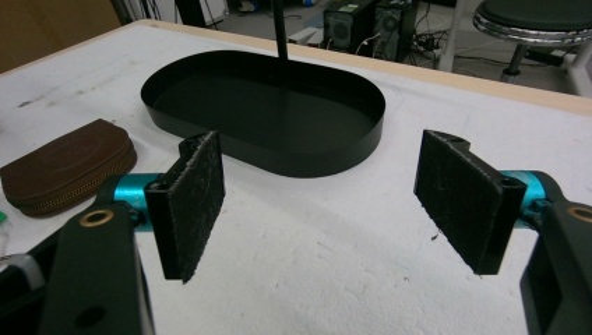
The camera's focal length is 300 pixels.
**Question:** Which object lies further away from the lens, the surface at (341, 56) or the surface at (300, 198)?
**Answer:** The surface at (341, 56).

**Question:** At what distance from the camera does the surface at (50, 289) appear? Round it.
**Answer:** 2 inches.

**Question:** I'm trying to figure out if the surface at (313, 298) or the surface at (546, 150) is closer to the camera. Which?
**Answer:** The surface at (313, 298).

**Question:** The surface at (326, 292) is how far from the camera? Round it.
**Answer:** 8 inches.

